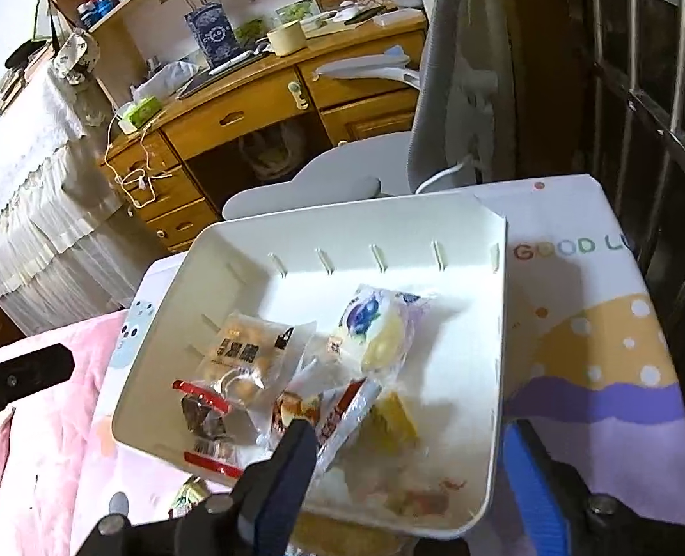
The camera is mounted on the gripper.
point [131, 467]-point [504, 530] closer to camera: point [504, 530]
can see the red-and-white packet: yes
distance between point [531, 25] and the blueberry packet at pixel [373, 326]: 62.5 cm
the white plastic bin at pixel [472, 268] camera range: 35.0 cm
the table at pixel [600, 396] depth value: 23.5 cm
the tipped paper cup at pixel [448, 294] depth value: no tipped paper cup in this image
